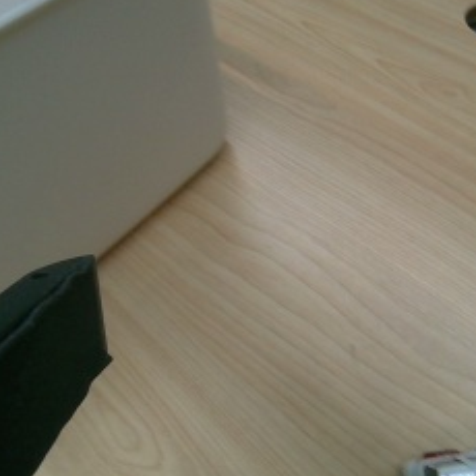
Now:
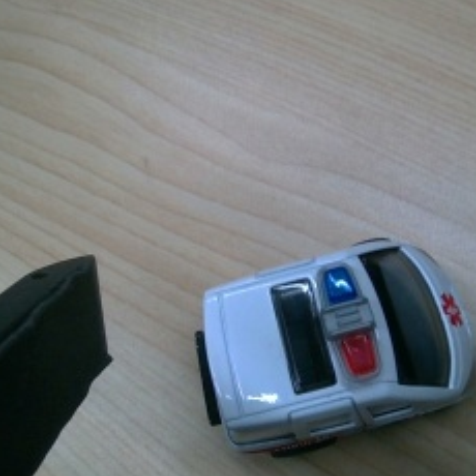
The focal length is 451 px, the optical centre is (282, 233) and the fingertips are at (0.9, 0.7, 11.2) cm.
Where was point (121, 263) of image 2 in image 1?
[337, 417]
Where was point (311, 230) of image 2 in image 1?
[461, 418]
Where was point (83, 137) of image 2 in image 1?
[309, 321]
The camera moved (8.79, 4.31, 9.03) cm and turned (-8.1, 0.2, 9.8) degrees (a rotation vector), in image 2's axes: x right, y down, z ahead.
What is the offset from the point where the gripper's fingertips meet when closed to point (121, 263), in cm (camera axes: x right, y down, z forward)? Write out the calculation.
In image 1: (337, 417)
Lens distortion: small
With the camera's turn undone = (337, 417) rotated by (8.1, -0.2, -9.8) degrees = (357, 335)
Disparity in x = 357 - 121 = 236 px
Pixels from centre = 357 - 282 = 75 px
Depth = (focal length * move right - pixels from centre * move ahead) / disparity = (451 * 8.79 - 75 * 9.03) / 236 = (3964.29 - 677.25) / 236 = 3287.04 / 236 = 13.9 cm
Right of the camera = (x - centre x) * depth / focal length = (121 - 282) * 13.9 / 451 = -5.0 cm
Down from the camera = (y - centre y) * depth / focal length = (263 - 233) * 13.9 / 451 = 0.9 cm
From the fingertips = (right, down, depth) - fingertips = (-5.0, 0.9, 13.9) - (0.9, 0.7, 11.2) = (-5.9, 0.2, 2.7) cm
Would closing now pinch that exact spot? no
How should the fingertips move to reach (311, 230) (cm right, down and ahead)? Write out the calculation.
In image 1: (461, 418)
Lens distortion: small
With the camera's turn undone = (461, 418) rotated by (8.1, -0.2, -9.8) degrees = (474, 316)
Disparity in x = 474 - 311 = 163 px
Pixels from centre = 474 - 282 = 192 px
Depth = (focal length * move right - pixels from centre * move ahead) / disparity = (451 * 8.79 - 192 * 9.03) / 163 = (3964.29 - 1733.76) / 163 = 2230.53 / 163 = 13.7 cm
Right of the camera = (x - centre x) * depth / focal length = (311 - 282) * 13.7 / 451 = 0.9 cm
Down from the camera = (y - centre y) * depth / focal length = (230 - 233) * 13.7 / 451 = -0.1 cm
From the fingertips = (right, down, depth) - fingertips = (0.9, -0.1, 13.7) - (0.9, 0.7, 11.2) = (0.0, -0.8, 2.5) cm
Would closing now pinch that exact spot? no
